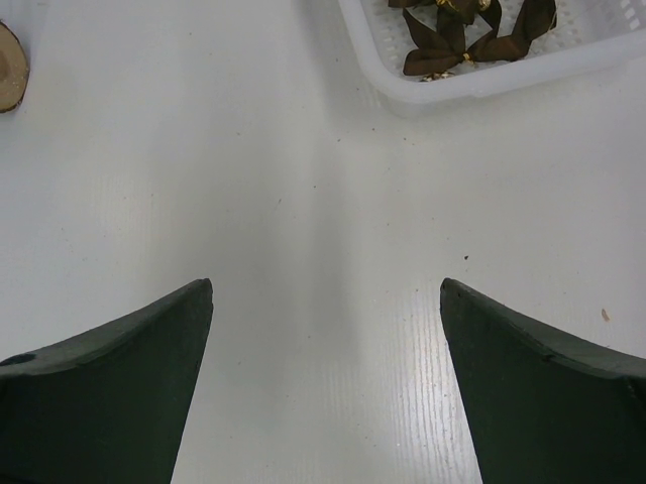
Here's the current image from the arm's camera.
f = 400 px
Distance of the spot at pixel (616, 388) from the lens (centimeters)? Return JSON.
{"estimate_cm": 5.9}

What's the z-distance of the spot at pixel (131, 47) from the camera (centimeters)? Return JSON.
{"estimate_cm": 37.2}

Out of the spot at pixel (396, 237) and the spot at pixel (447, 90), which one is the farther away? Return JSON.
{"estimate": "spot at pixel (396, 237)"}

Looking at this photo, what's the depth of the spot at pixel (102, 382) (centimeters)? Return JSON.
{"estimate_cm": 7.8}

What's the depth to the spot at pixel (494, 291) (centimeters)? Return JSON.
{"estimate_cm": 31.8}

Need depth of the spot at pixel (104, 29) from the camera. In centimeters, please. Return JSON.
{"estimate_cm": 37.7}

